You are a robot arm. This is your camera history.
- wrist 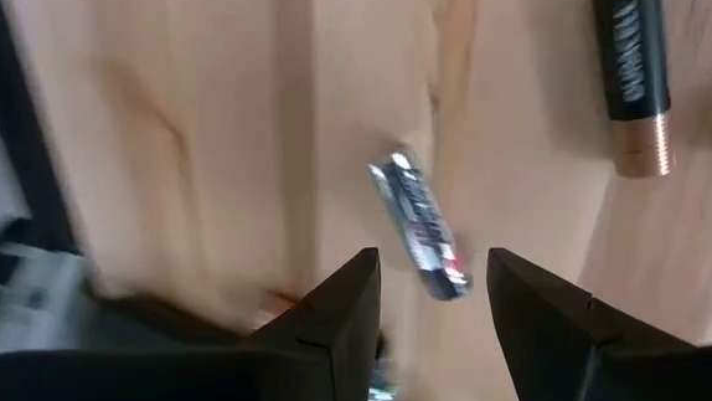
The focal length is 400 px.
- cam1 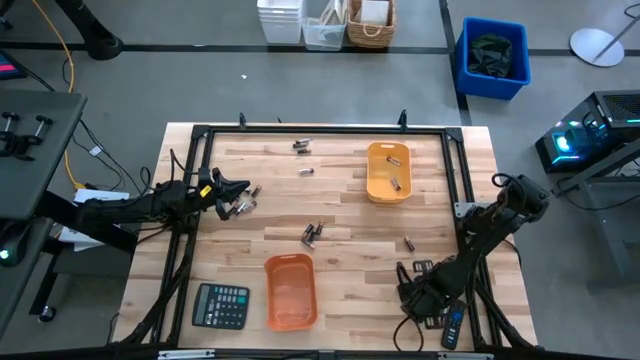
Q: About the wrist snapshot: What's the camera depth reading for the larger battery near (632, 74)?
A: ~9.7 centimetres
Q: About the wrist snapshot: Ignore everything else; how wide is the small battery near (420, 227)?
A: ~1.4 centimetres
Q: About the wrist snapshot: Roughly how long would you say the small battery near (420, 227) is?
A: ~5.2 centimetres
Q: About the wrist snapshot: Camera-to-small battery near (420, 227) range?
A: ~12.4 centimetres
